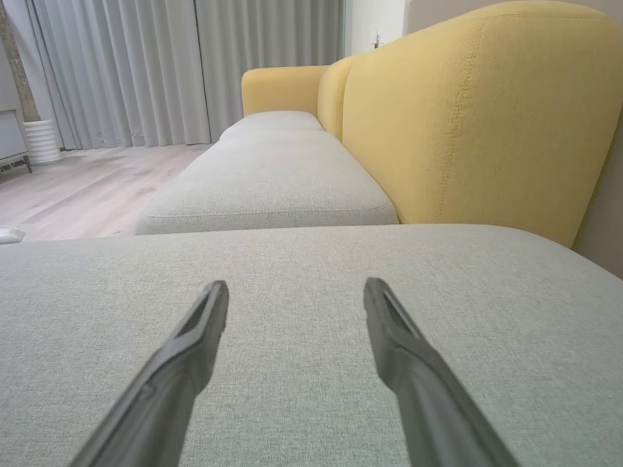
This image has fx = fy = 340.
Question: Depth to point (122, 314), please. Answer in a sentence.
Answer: In camera coordinates, point (122, 314) has a depth of 28.1 cm.

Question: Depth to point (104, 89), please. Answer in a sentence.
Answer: In camera coordinates, point (104, 89) has a depth of 353.6 cm.

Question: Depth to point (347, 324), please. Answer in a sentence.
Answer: In camera coordinates, point (347, 324) has a depth of 27.5 cm.

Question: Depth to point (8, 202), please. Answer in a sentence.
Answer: In camera coordinates, point (8, 202) has a depth of 193.3 cm.

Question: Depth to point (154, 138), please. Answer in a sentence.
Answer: In camera coordinates, point (154, 138) has a depth of 375.6 cm.

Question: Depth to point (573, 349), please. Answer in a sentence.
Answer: In camera coordinates, point (573, 349) has a depth of 26.0 cm.

